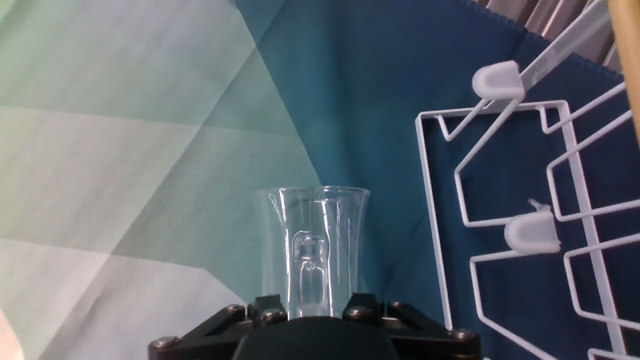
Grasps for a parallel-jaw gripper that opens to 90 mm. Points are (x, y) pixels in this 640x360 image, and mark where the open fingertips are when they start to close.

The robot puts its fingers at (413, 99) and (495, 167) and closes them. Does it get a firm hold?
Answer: No

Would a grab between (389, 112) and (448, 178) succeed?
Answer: No

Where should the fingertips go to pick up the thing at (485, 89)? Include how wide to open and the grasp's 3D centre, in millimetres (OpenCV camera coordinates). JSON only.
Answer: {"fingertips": [[446, 141], [533, 87]], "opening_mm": 62, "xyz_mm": [98, -36, 264]}

